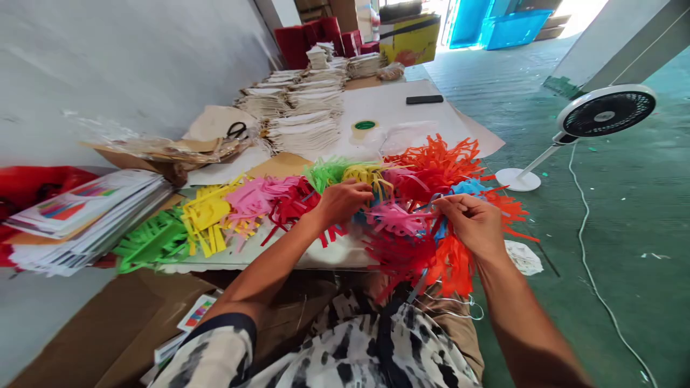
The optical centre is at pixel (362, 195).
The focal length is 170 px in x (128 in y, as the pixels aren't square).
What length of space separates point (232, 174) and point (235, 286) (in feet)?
1.690

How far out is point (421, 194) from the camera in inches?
15.63

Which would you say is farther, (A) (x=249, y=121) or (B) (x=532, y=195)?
(B) (x=532, y=195)

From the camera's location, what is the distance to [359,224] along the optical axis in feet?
1.345

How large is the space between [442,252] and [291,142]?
60.0cm

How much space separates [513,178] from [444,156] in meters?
1.261

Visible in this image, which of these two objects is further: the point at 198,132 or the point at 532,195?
the point at 532,195

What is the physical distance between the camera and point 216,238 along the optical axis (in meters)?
0.457

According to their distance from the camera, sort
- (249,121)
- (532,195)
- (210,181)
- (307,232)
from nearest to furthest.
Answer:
1. (307,232)
2. (210,181)
3. (249,121)
4. (532,195)

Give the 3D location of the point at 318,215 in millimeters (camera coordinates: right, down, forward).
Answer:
(-79, 48, 306)

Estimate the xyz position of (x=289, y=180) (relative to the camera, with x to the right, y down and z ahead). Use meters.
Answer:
(-0.213, -0.056, 0.495)

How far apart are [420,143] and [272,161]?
0.546 m

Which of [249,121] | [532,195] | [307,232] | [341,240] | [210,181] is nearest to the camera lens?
[307,232]

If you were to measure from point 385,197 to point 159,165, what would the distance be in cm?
82.9

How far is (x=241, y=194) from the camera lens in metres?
0.480

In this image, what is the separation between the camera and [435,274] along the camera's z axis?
0.321 meters

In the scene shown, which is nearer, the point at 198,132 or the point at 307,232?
the point at 307,232

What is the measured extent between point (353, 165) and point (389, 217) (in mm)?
178

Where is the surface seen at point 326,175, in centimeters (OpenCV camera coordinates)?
(-9.3, -6.7, 43.1)

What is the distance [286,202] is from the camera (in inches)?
17.39

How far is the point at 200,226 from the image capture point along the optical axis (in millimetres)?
467

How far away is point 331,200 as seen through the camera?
0.317m

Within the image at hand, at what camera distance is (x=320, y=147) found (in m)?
0.611
